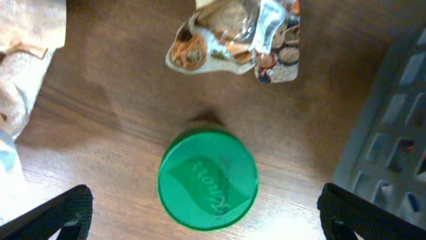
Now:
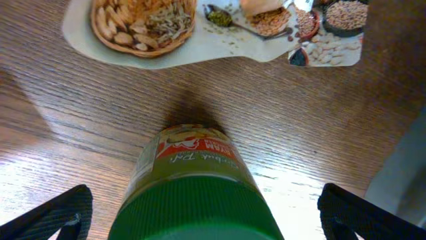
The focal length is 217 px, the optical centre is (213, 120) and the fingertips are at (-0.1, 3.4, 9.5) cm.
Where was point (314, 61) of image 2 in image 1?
[274, 80]
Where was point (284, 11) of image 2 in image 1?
[249, 52]
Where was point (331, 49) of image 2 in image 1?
[282, 73]
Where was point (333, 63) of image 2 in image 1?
[283, 79]
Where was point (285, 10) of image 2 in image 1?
[250, 52]
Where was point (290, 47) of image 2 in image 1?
[251, 67]
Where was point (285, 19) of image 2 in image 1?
[250, 56]
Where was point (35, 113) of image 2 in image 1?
[111, 112]
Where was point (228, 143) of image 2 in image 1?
[227, 129]
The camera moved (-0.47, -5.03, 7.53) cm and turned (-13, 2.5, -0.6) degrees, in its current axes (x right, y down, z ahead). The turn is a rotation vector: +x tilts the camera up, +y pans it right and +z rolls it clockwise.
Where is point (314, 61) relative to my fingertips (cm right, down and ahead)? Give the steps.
In image 1: (274, 80)
Lens distortion: small
Corrected for the turn = (274, 80) rotated by (13, -2.5, 0.6) degrees = (269, 27)
Shift in x = 269 - 314 = -45 px
Pixels from centre = 269 - 213 = 56 px
Depth = (focal length × move right - pixels from centre × move ahead) / shift = (217 × (-0.47) - 56 × 7.53) / (-45) = (-101.99 - 421.68) / (-45) = -523.67 / (-45) = 11.6 cm
Right of the camera = (x - centre x) × depth / focal length = (314 - 213) × 11.6 / 217 = 5.4 cm
Down from the camera = (y - centre y) × depth / focal length = (61 - 120) × 11.6 / 217 = -3.2 cm
From the fingertips = (right, down, depth) - fingertips = (5.4, -3.2, 11.6) - (-0.1, 3.4, 9.5) = (5.5, -6.6, 2.1) cm
Between the fingers? no
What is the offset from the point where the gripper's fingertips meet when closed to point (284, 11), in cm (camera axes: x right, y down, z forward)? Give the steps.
In image 1: (249, 52)
Lens distortion: small
Corrected for the turn = (249, 52) rotated by (13, -2.5, 0.6) degrees = (244, -6)
Shift in x = 244 - 284 = -40 px
Pixels from centre = 244 - 213 = 31 px
Depth = (focal length × move right - pixels from centre × move ahead) / shift = (217 × (-0.47) - 31 × 7.53) / (-40) = (-101.99 - 233.43) / (-40) = -335.42 / (-40) = 8.4 cm
Right of the camera = (x - centre x) × depth / focal length = (284 - 213) × 8.4 / 217 = 2.7 cm
Down from the camera = (y - centre y) × depth / focal length = (11 - 120) × 8.4 / 217 = -4.2 cm
From the fingertips = (right, down, depth) - fingertips = (2.7, -4.2, 8.4) - (-0.1, 3.4, 9.5) = (2.8, -7.6, -1.1) cm
Between the fingers? no
